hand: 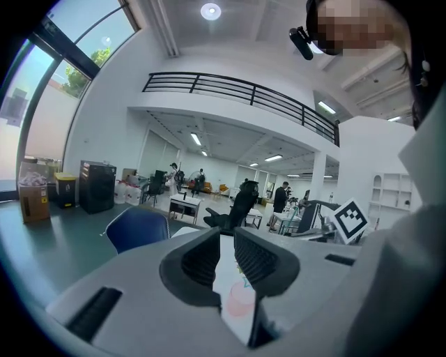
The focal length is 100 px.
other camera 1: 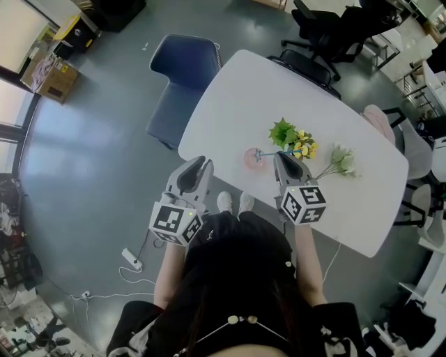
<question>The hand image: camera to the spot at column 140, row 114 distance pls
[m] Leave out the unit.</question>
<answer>2.33</answer>
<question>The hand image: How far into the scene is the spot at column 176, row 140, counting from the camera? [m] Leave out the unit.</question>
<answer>4.72</answer>
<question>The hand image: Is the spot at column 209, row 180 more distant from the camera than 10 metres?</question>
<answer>No</answer>
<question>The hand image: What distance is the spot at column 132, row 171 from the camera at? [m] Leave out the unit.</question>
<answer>2.62</answer>
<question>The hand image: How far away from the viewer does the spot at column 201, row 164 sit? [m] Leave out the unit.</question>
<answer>4.84</answer>
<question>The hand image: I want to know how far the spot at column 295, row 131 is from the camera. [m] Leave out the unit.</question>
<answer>2.03</answer>
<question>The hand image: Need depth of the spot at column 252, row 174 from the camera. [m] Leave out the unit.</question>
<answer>4.91</answer>
